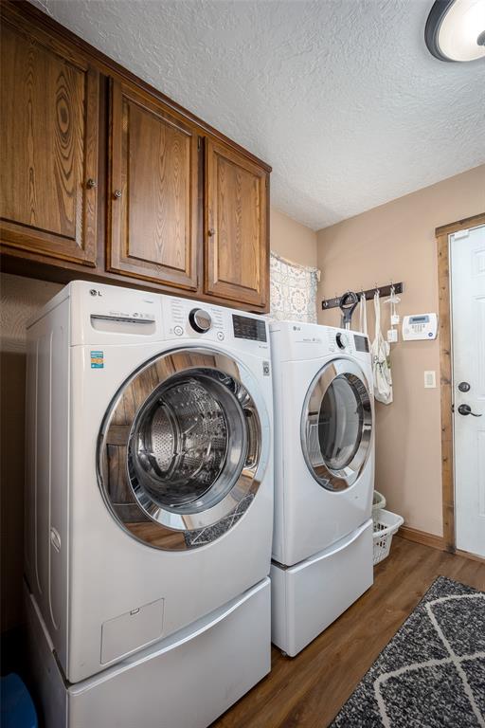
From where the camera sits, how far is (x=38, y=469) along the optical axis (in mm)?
1113

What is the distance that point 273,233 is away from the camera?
259 cm

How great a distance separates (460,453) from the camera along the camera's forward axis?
2.15 meters

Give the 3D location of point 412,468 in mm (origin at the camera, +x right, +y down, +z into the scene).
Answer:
(1193, 734, 2340)

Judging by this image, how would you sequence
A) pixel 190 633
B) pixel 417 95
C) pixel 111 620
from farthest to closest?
pixel 417 95 → pixel 190 633 → pixel 111 620

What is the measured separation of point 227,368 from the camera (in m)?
1.12

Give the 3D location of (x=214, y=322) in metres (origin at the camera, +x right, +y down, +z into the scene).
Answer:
(-0.09, -0.14, 1.11)

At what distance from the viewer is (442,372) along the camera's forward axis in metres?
2.21

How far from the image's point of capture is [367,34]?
1275 millimetres

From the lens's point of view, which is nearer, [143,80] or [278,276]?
[143,80]

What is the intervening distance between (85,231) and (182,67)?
85 cm

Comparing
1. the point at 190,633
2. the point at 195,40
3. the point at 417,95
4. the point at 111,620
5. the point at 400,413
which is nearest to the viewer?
the point at 111,620

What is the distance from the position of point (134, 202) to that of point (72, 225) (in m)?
0.28

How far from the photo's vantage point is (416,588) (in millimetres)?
1809

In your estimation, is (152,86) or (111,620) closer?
(111,620)

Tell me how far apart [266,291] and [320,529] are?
1239mm

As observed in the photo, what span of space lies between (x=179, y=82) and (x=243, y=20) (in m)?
0.39

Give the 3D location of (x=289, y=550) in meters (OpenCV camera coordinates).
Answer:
(0.19, 0.74, 1.33)

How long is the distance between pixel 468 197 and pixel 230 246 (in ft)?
5.37

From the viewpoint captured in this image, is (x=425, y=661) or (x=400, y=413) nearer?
(x=425, y=661)

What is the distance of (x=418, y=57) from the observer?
1368 mm

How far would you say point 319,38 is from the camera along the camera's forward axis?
1290 mm

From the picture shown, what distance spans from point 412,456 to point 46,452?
226 cm
